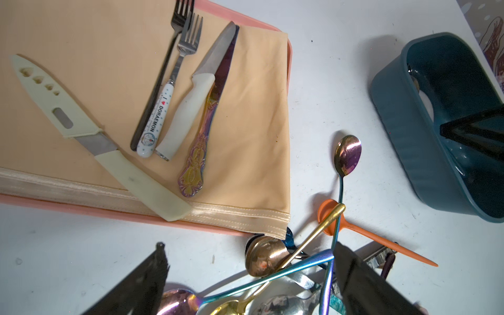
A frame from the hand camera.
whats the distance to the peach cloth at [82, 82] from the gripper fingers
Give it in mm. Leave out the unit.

241

